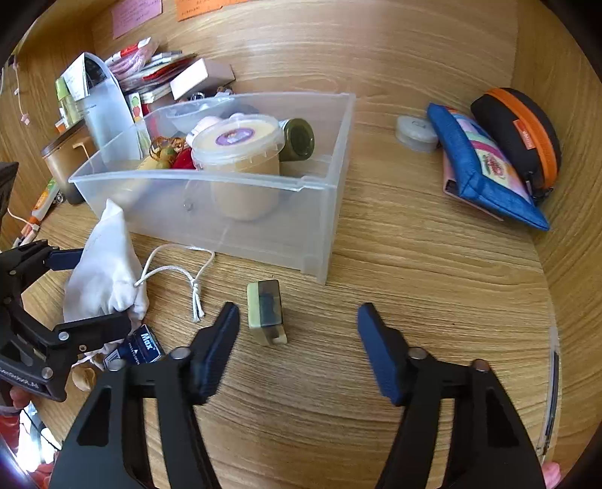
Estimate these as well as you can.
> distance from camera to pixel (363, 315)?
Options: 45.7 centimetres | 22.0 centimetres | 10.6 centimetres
10.6 centimetres
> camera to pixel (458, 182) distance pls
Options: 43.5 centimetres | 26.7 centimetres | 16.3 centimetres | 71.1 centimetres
16.3 centimetres
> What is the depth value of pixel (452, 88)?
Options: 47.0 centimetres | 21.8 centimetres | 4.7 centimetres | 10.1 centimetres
21.8 centimetres
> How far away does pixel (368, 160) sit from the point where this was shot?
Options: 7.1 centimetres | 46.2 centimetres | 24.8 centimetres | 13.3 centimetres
24.8 centimetres
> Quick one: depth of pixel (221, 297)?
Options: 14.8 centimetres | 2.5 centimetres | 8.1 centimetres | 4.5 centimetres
14.8 centimetres
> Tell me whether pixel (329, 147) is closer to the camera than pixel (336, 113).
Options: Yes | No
No
